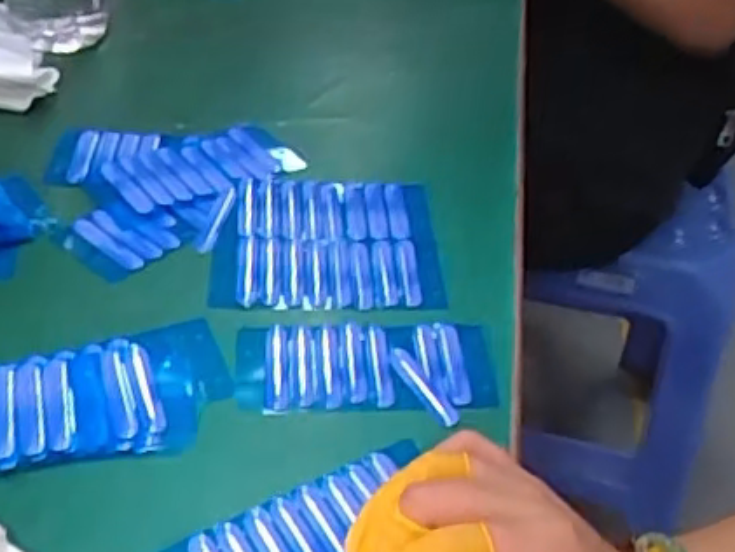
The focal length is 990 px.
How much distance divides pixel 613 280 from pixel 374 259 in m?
0.61

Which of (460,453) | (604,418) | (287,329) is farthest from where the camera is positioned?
(604,418)

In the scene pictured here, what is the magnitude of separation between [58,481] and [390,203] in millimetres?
248

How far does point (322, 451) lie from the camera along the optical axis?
0.43 meters

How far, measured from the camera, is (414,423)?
0.44m

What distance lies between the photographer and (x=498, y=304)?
20.05 inches

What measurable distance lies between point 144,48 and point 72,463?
37.4cm

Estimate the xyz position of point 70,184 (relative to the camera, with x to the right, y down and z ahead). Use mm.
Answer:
(-166, -51, 562)

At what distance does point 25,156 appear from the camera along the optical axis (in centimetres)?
64.2

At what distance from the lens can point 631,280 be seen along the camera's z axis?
3.527 ft

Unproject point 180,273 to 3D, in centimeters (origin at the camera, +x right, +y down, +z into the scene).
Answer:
(-9.5, -0.1, 51.0)

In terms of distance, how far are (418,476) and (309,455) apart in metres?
0.07

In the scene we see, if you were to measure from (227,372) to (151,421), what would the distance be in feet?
0.15

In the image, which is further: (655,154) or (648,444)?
(648,444)

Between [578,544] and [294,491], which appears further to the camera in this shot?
[294,491]

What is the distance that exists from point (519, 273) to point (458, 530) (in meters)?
0.21

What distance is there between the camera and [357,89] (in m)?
0.69

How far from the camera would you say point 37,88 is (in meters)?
0.61

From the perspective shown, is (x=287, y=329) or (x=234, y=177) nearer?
(x=287, y=329)

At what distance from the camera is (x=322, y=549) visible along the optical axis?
1.273ft

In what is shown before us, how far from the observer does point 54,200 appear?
0.55 meters

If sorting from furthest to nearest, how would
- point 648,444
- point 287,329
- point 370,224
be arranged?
point 648,444 → point 370,224 → point 287,329

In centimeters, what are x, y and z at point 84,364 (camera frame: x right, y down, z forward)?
(-12.7, 4.0, 45.2)
